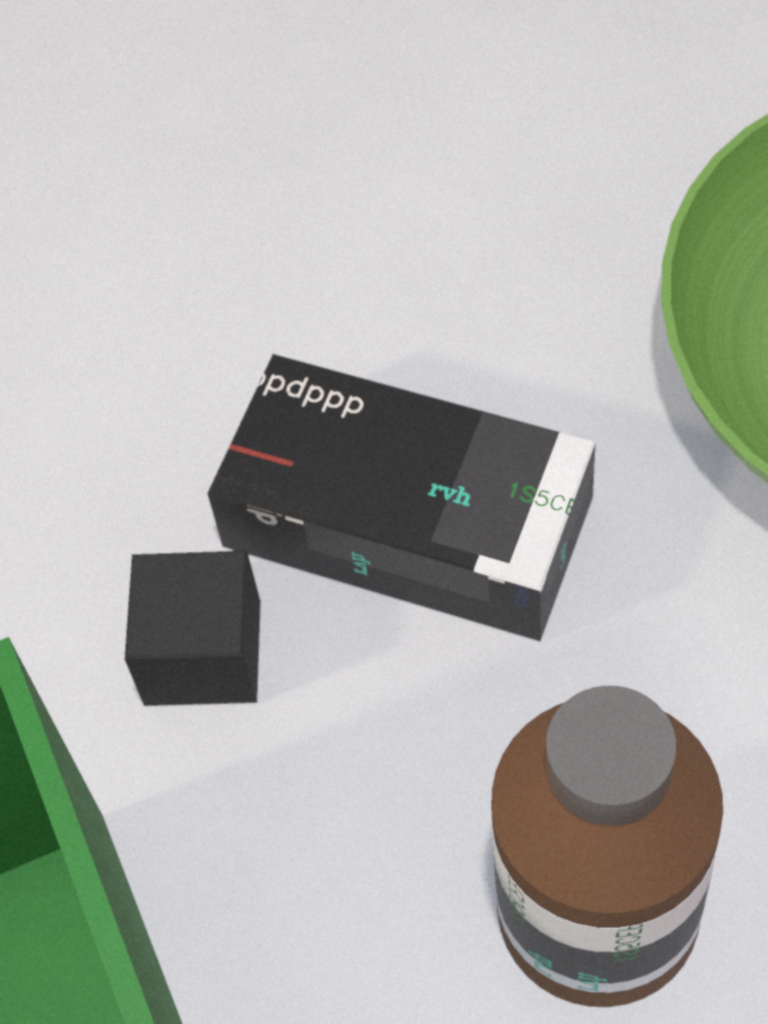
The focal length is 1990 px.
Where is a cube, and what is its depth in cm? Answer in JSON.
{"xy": [193, 628], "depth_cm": 57.8}
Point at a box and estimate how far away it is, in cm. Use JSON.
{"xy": [405, 495], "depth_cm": 59.4}
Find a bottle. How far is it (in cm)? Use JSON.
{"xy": [603, 846], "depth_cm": 47.1}
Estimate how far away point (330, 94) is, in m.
0.720
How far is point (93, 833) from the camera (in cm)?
50.0
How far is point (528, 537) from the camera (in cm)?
58.4
